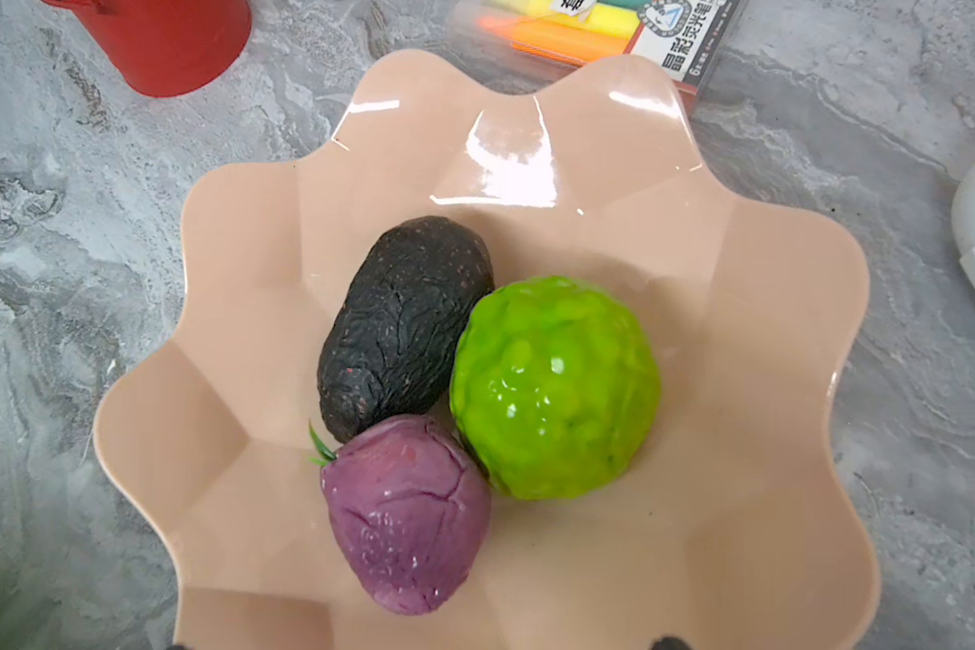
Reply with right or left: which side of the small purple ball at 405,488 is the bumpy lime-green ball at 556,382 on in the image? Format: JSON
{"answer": "right"}
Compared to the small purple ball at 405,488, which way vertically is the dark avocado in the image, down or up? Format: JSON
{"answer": "up"}
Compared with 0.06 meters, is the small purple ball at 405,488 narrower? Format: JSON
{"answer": true}
